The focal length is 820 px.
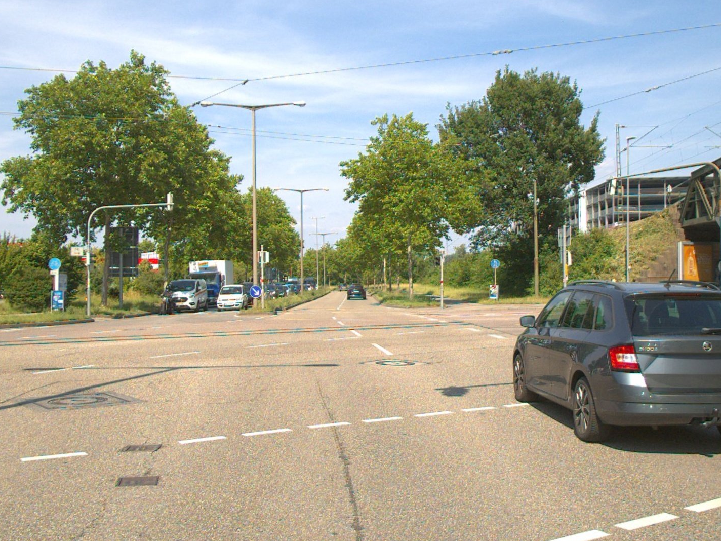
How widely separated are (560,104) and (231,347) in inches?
1941

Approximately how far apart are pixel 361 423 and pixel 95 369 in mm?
6845

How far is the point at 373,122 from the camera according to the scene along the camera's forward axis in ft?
192

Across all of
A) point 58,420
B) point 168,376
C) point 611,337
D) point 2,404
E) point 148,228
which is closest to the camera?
point 611,337

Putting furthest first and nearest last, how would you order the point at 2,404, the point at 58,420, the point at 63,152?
the point at 63,152 → the point at 2,404 → the point at 58,420

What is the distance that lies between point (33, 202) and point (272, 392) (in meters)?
37.6

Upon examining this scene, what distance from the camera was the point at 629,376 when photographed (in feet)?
22.5

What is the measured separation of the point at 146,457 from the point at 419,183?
155ft

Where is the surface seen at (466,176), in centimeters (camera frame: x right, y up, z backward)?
(741, 629, -5699)

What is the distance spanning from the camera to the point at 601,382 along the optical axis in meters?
7.42

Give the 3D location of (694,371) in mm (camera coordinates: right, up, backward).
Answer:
(2713, -781, -6617)

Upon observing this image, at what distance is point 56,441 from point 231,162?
180ft

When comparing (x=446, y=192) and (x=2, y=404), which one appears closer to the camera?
(x=2, y=404)

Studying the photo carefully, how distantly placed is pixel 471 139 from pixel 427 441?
187 feet

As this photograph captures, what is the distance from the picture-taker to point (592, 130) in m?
65.8

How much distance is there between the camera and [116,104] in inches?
1698

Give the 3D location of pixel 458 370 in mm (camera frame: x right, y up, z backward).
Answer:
(1602, -1555, -13367)

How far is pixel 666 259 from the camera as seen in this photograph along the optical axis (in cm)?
5541

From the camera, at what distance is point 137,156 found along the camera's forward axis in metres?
44.1

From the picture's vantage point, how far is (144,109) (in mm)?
44257

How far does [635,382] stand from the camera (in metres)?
6.83

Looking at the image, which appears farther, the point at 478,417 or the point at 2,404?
the point at 2,404

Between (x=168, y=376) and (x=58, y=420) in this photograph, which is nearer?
(x=58, y=420)
